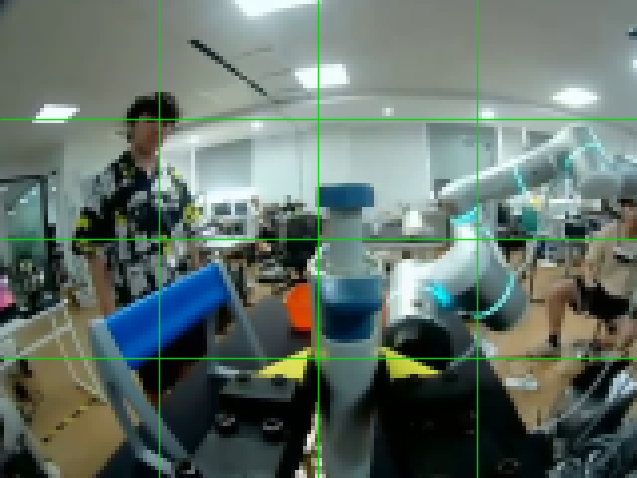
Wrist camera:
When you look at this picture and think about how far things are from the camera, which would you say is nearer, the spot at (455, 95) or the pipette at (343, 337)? the pipette at (343, 337)
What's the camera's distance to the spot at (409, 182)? ~5.24 m
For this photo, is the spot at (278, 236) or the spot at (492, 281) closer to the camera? the spot at (492, 281)
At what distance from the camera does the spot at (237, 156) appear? ~5.72 m
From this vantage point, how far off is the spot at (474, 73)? ~2.61 m
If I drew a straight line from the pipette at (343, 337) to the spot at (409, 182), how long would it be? ~5.59 m
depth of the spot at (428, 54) ~2.31 m
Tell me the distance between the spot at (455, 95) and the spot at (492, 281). ~4.14 m
